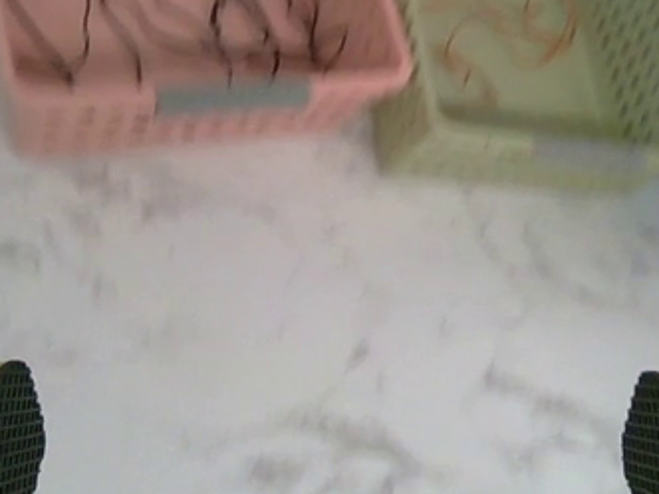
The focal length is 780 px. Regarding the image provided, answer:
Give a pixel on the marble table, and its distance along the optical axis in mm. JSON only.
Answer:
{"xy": [191, 290], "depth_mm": 418}

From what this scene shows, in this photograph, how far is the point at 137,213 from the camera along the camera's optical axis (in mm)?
419

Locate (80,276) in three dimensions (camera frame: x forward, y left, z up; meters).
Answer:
(0.398, 0.127, -0.015)

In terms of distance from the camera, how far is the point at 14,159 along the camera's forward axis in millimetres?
404

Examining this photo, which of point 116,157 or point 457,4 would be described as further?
point 457,4

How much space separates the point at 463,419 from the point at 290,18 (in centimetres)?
26.9

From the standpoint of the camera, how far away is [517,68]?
1.818 feet

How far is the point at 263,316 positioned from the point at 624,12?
0.354 meters

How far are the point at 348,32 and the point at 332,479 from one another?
10.01 inches

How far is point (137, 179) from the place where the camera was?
0.425 metres

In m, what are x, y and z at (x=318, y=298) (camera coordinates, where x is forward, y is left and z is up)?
(0.444, 0.006, -0.028)

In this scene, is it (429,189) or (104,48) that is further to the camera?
(429,189)

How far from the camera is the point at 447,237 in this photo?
490 millimetres

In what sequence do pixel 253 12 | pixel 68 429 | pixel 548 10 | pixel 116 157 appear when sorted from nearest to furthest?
pixel 68 429 < pixel 116 157 < pixel 253 12 < pixel 548 10

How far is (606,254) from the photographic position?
0.534 m

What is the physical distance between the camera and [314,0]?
491 mm

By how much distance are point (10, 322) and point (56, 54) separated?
5.94 inches

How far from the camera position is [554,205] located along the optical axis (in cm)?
53.1
